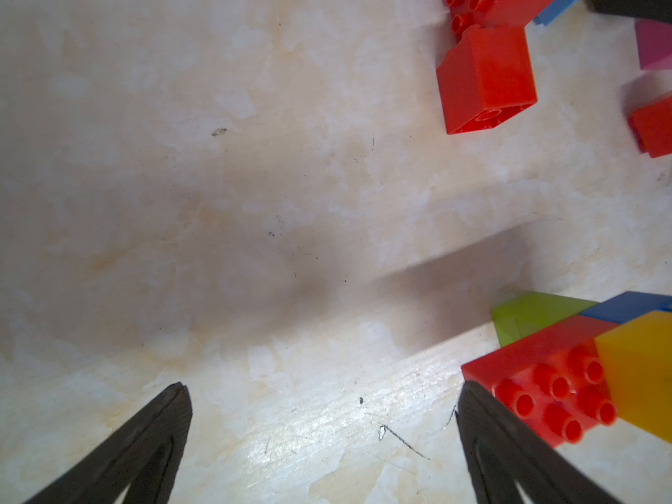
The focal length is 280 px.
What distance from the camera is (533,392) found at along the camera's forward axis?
119 mm

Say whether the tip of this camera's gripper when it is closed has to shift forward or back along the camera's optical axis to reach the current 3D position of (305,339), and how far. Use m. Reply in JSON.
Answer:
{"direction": "forward", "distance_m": 0.059}

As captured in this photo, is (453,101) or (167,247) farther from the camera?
(453,101)

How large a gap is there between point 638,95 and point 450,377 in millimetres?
222

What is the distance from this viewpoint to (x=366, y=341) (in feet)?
0.534

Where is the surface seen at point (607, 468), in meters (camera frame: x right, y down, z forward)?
(0.171, 0.128, 0.194)

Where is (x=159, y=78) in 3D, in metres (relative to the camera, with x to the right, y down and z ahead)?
(-0.093, -0.085, 0.140)

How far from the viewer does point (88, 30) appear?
133 millimetres

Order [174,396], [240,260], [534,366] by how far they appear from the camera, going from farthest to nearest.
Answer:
1. [240,260]
2. [534,366]
3. [174,396]

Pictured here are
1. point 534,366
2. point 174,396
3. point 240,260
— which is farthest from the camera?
point 240,260

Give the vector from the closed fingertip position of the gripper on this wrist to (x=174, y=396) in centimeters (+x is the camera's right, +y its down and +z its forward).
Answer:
(-4.4, -0.5, -1.1)

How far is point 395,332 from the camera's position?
6.54 inches

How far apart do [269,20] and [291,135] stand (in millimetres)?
62

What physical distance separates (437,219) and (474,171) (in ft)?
0.122

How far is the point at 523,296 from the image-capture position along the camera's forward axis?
0.181 metres

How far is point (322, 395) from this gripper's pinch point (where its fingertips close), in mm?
66

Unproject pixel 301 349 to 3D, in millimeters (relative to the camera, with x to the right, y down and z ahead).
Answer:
(-19, 49, 155)

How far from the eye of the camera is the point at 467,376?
0.134 meters

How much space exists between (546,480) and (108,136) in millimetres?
203

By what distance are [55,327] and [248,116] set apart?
13.8 cm

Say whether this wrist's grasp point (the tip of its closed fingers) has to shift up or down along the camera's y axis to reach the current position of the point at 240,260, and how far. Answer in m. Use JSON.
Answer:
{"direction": "up", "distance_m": 0.043}

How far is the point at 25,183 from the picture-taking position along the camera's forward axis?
12.8 centimetres

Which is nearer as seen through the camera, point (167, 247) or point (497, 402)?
point (497, 402)

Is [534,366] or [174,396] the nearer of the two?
[174,396]

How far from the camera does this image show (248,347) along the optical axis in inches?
5.89

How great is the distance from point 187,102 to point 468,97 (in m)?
0.149

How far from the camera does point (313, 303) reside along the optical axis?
15.7 centimetres
